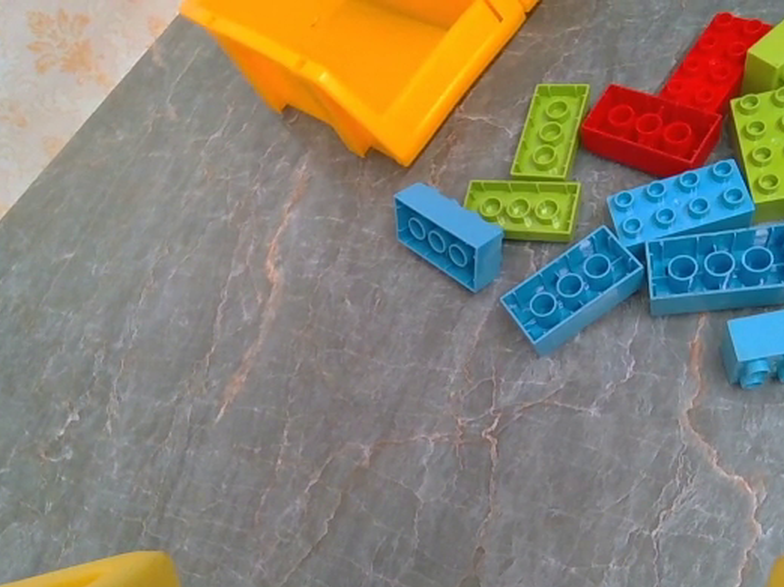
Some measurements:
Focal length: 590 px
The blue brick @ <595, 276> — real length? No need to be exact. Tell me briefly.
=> 64 mm end to end.
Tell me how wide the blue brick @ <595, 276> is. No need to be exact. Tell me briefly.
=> Around 36 mm across.
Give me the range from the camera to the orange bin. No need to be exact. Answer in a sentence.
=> The orange bin sits about 409 mm away.
